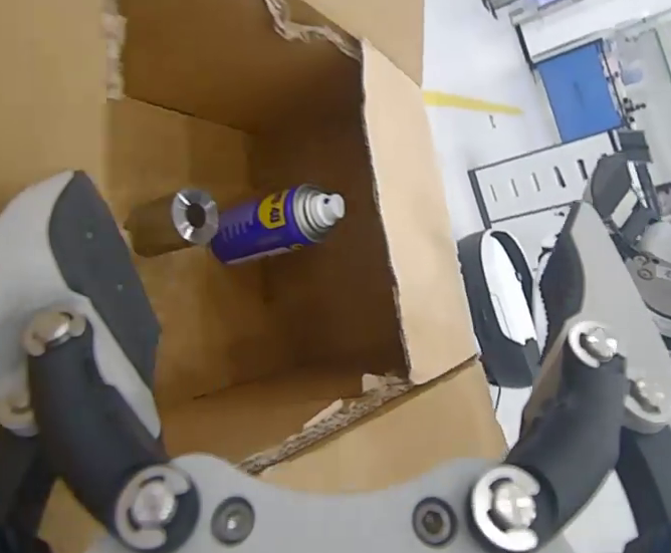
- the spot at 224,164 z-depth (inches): 16.1
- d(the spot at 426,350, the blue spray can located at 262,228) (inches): 5.4
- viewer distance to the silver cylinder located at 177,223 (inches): 11.7
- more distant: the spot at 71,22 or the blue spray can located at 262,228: blue spray can located at 262,228
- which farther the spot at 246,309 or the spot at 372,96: spot at 246,309
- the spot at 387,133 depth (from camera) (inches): 12.9
